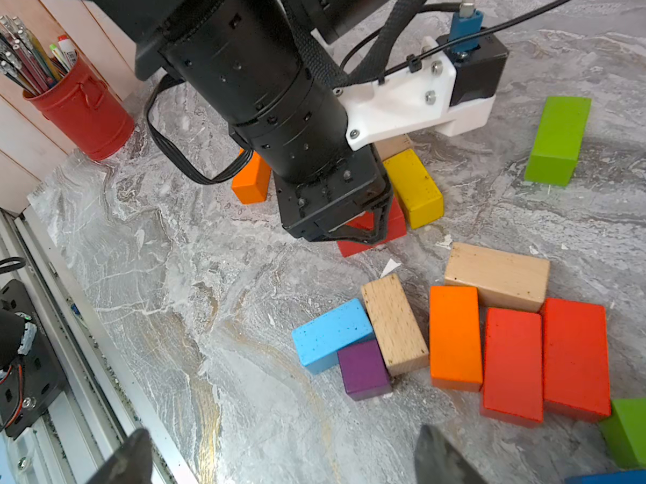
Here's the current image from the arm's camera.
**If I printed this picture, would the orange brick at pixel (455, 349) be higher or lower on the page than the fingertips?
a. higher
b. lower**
a

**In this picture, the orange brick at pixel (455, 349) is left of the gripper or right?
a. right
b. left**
a

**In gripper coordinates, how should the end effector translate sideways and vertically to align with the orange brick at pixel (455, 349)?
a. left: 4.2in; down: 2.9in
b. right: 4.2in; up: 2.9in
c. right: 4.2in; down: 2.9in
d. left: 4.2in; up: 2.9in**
c

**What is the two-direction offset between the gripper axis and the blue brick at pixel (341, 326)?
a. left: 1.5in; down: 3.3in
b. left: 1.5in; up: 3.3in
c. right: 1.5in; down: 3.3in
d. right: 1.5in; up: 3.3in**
c

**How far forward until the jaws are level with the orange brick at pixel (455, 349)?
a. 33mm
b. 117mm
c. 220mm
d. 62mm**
b

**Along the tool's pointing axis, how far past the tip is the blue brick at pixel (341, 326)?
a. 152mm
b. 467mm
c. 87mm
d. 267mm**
a

